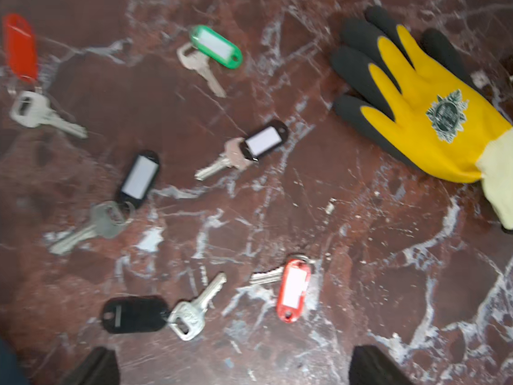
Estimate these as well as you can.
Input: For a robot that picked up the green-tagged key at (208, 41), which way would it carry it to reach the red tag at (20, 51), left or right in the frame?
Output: Left
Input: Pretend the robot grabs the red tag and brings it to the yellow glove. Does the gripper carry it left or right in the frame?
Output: Right
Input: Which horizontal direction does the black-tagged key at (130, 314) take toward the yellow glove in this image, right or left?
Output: Right
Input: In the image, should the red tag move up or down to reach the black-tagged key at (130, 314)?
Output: Down
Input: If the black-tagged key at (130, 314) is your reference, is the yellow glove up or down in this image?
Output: Up
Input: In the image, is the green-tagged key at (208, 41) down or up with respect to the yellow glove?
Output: Up
